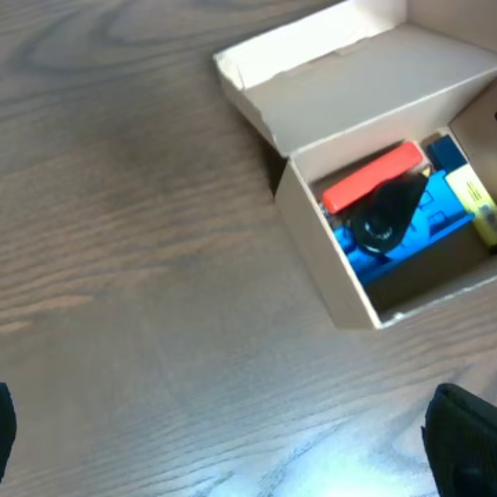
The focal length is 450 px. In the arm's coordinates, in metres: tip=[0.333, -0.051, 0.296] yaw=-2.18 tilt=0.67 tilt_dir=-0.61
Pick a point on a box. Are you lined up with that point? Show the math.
Box: pixel (385, 71)
Going straight down, the gripper lands at: (213, 361)
Error right in the image: about 0.144 m
Error up in the image: about 0.243 m
Image right, in the arm's axes = (cos(yaw), sin(yaw)) = (cos(-2.18), sin(-2.18)) = (-0.572, -0.820)
Image up, in the arm's axes = (-sin(yaw), cos(yaw)) = (0.820, -0.572)
Move = error right * image right + error up * image up = 0.144 * (-0.572, -0.820) + 0.243 * (0.820, -0.572) = (0.117, -0.257) m
Goal = tip + move = (0.333, -0.051) + (0.117, -0.257) = (0.450, -0.308) m
Distance to move = sqrt(0.117^2 + (-0.257)^2) = 0.282 m
Lined up (within 0.02 m)? 0.282 >= 0.02, so no
